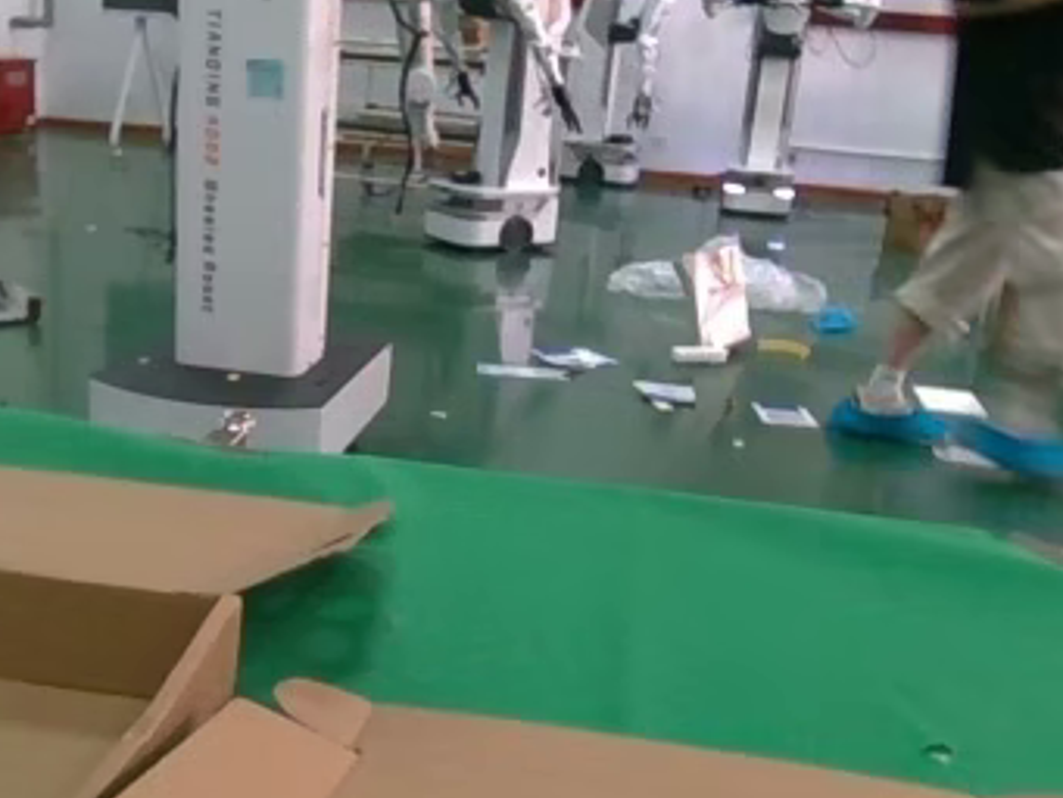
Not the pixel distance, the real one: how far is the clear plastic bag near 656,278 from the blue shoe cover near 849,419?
It's about 1795 mm.

